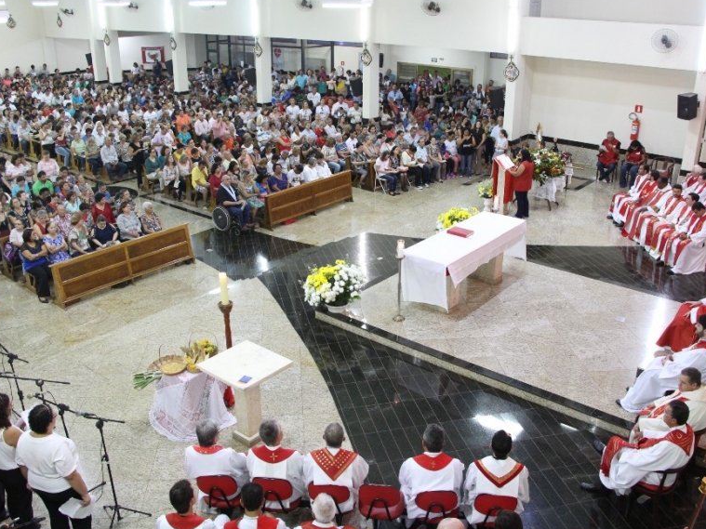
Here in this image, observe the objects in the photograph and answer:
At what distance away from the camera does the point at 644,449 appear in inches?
210

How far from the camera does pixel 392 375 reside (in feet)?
24.6

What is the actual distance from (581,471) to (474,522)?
1591mm

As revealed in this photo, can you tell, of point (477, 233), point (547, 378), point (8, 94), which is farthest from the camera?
point (8, 94)

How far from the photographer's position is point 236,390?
6148 millimetres

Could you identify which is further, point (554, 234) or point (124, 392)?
point (554, 234)

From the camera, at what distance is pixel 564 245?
434 inches

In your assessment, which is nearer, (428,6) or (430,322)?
(430,322)

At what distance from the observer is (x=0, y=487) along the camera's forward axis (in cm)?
535

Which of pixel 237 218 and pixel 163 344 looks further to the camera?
pixel 237 218

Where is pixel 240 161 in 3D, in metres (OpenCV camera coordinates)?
(-2.05, -1.88, 12.43)

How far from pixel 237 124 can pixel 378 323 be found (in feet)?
34.3

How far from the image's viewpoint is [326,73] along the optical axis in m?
25.6

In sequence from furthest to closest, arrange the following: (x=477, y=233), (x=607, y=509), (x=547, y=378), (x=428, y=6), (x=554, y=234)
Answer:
1. (x=428, y=6)
2. (x=554, y=234)
3. (x=477, y=233)
4. (x=547, y=378)
5. (x=607, y=509)

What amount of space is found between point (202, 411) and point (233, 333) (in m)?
1.84

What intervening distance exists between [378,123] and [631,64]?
22.4 feet

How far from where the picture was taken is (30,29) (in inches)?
1089

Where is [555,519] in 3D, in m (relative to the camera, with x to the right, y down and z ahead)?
(1.61, 2.03, 5.46)

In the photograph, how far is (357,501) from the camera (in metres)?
4.99

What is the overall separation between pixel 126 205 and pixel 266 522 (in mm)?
7125

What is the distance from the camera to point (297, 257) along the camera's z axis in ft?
35.0

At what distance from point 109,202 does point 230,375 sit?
21.1 ft

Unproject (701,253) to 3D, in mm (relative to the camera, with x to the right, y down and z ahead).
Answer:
(5114, -164, 10064)
